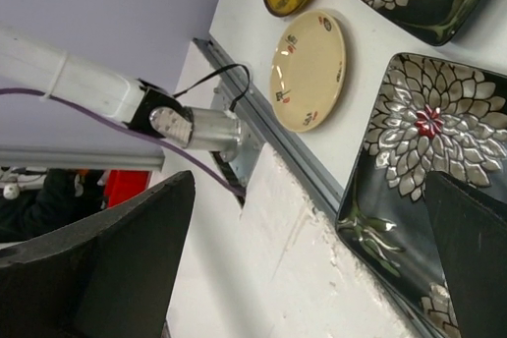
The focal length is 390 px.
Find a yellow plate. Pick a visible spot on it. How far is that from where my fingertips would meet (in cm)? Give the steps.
Where the fingertips would meet: at (307, 180), depth ≈ 14.9 cm
Yellow plate: at (310, 58), depth ≈ 48.4 cm
Forward = object depth - fingertip depth = 48.4 - 14.9 = 33.5 cm
Right of the fingertips ≈ 0.0 cm
Down from the fingertips ≈ -10.0 cm
Total distance = √(forward² + right² + down²) = √(33.5² + 0.0² + (-10.0)²) = 35.0 cm
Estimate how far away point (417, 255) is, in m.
0.321
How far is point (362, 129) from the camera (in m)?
0.405
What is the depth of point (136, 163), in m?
0.868
